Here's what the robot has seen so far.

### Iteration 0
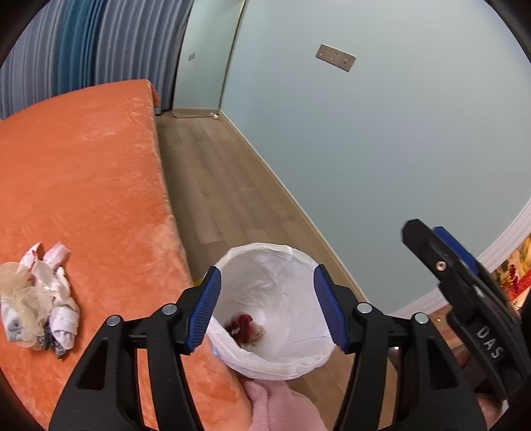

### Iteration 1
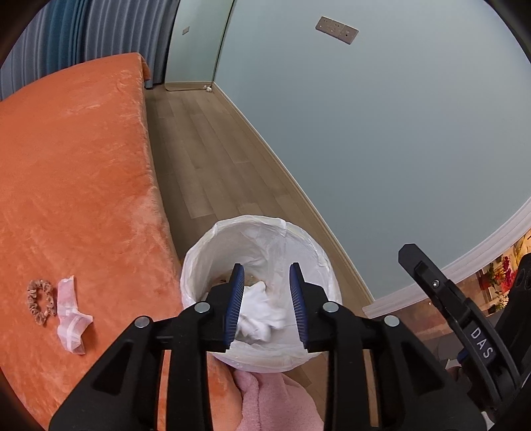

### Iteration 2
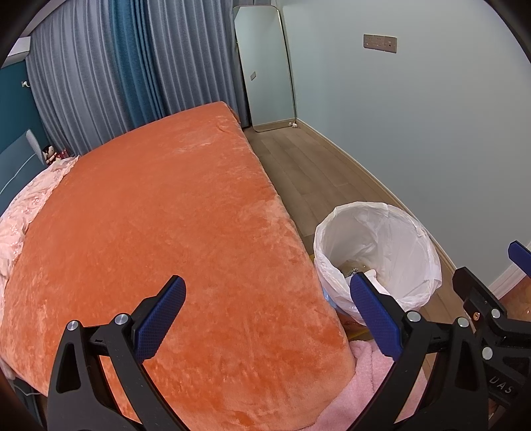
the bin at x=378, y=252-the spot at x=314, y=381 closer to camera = The spot at x=314, y=381.
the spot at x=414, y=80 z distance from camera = 59 centimeters.
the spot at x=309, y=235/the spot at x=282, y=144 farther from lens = The spot at x=282, y=144.
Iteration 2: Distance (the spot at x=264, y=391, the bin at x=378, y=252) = 40 centimeters.
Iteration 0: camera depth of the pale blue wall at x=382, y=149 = 72 centimeters.
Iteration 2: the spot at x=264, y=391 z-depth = 20 centimeters.
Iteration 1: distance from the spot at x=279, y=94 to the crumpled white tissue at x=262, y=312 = 113 centimeters.
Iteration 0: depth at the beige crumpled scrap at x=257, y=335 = 43 centimeters.
